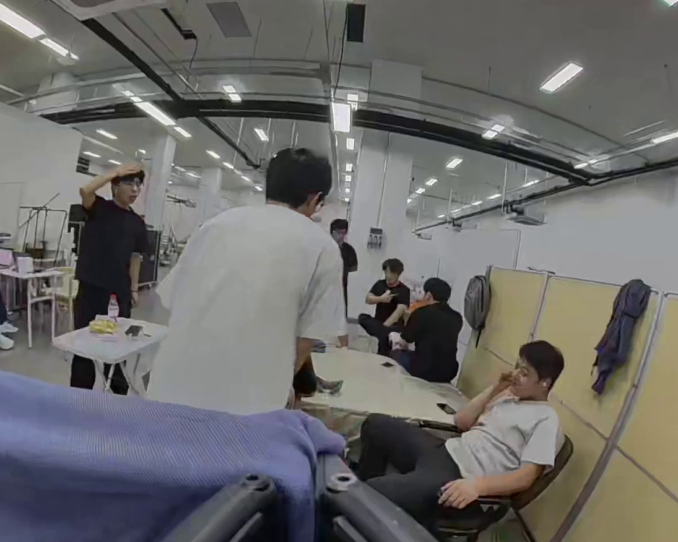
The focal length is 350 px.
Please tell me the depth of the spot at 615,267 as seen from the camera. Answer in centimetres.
576.4

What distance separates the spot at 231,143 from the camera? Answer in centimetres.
718.2

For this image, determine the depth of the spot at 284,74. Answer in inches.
215.8

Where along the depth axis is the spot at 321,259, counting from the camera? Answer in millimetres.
900

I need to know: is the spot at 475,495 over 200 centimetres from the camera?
Nope.

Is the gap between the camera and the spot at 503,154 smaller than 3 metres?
Nope.

